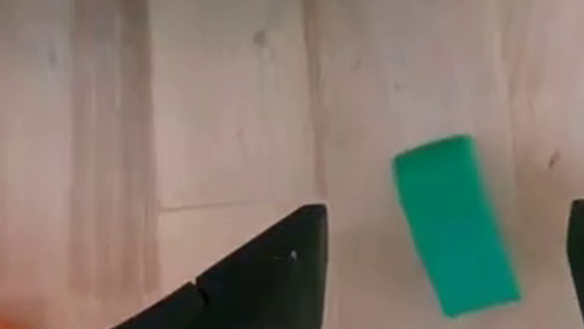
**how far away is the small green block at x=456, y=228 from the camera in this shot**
approximately 12.9 cm

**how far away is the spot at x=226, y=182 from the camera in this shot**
approximately 16.9 cm

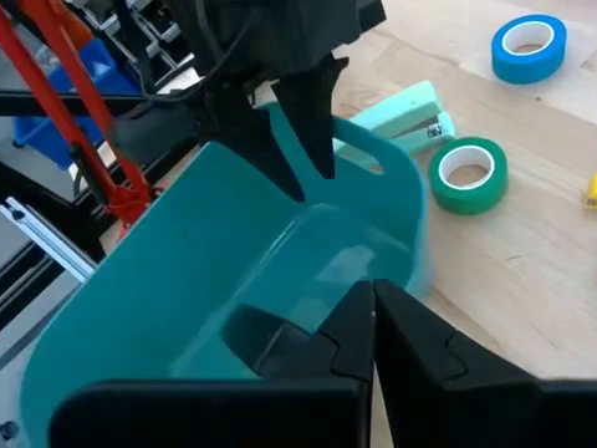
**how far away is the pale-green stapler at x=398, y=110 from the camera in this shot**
approximately 33.8 cm

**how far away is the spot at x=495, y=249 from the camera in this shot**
approximately 29.6 cm

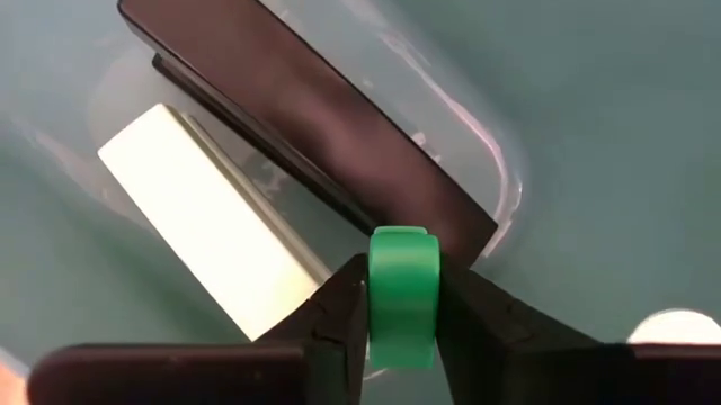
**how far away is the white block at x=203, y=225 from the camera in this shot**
approximately 11.7 cm

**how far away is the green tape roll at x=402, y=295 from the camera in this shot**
approximately 8.7 cm

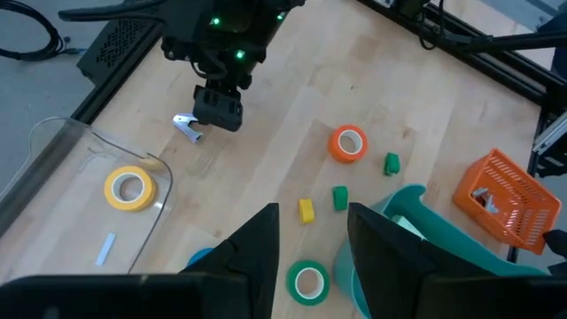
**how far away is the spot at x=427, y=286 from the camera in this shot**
approximately 5.7 cm

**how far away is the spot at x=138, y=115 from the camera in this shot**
approximately 44.8 cm

